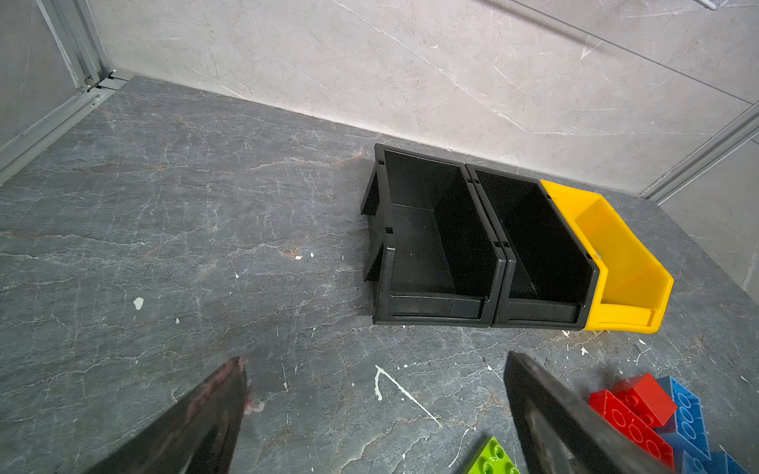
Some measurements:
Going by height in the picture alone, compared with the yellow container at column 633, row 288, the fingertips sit lower.
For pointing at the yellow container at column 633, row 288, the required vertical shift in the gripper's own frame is down.
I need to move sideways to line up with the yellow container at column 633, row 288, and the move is 333 millimeters to the right.
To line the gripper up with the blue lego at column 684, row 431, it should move 302 millimeters to the right and 200 millimeters down.
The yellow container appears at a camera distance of 343 millimeters.
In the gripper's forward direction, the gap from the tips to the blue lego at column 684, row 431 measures 83 millimeters.
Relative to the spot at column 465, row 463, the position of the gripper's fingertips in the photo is higher.
